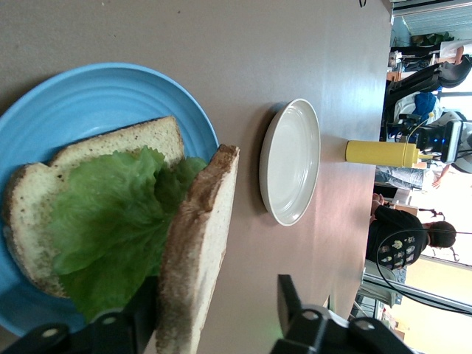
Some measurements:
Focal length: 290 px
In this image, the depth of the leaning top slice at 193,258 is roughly 124 mm.
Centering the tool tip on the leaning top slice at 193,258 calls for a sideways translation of 9 mm to the left.
